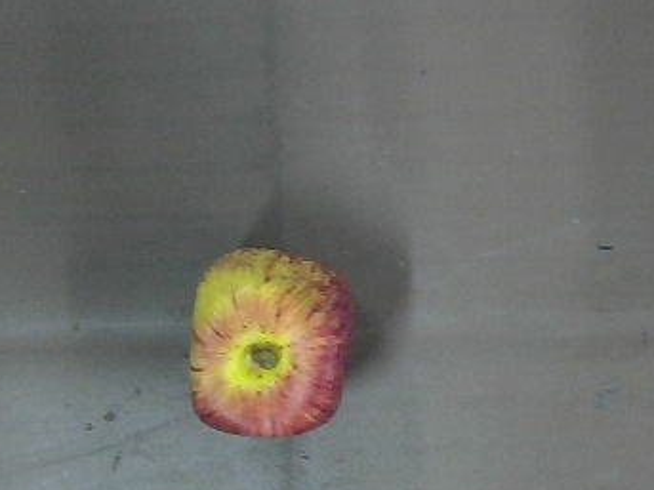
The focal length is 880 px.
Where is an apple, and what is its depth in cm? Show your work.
Location: (271, 311)
Opposite edges: (253, 435), (283, 252)
Apparent size = sqrt((283 - 253)**2 + (435 - 252)**2) = 185 px
Physical size ~ 6.6 cm
Depth = focal length * physical size / apparent size = 880 * 6.6 / 185 = 31.4 cm
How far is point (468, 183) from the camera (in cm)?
35.9
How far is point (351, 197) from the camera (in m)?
0.360
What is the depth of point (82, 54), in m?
0.359
